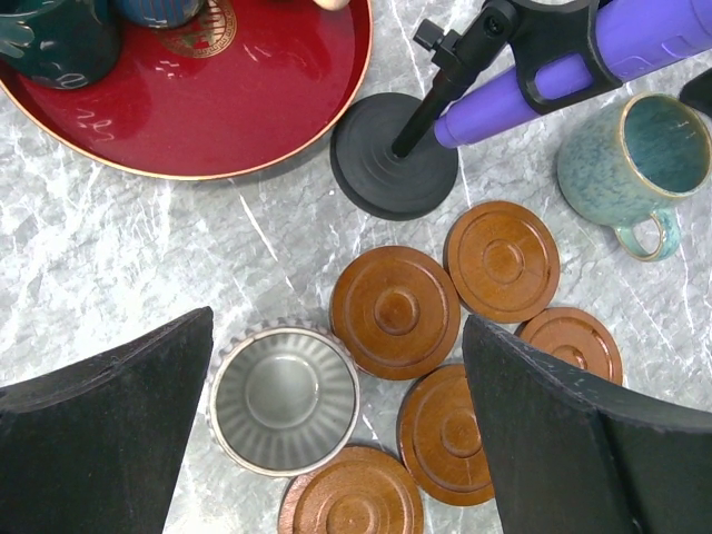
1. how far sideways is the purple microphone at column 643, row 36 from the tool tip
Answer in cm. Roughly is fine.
12 centimetres right
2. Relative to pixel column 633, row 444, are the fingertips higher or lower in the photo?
higher
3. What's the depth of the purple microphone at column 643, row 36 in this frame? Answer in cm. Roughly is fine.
17 centimetres
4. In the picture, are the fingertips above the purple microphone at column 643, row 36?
no
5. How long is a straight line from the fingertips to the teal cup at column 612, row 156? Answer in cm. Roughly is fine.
31 centimetres
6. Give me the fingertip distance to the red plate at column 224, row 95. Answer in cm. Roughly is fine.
29 centimetres
